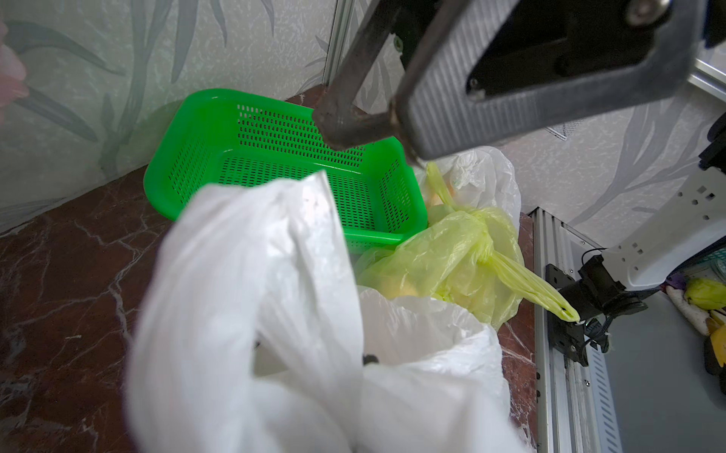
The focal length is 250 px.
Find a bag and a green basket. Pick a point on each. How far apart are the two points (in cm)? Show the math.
Bag: at (459, 263), depth: about 34.1 cm
Green basket: at (240, 139), depth: about 47.2 cm
Offset across the image: about 40.7 cm
Depth offset = 47.2 - 34.1 = 13.1 cm
Straight-line distance = sqrt(offset across the image^2 + depth offset^2) = sqrt(40.7^2 + 13.1^2) = 42.8 cm
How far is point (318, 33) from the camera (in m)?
0.666
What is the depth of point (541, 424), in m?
0.378
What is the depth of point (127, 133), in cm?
39.2
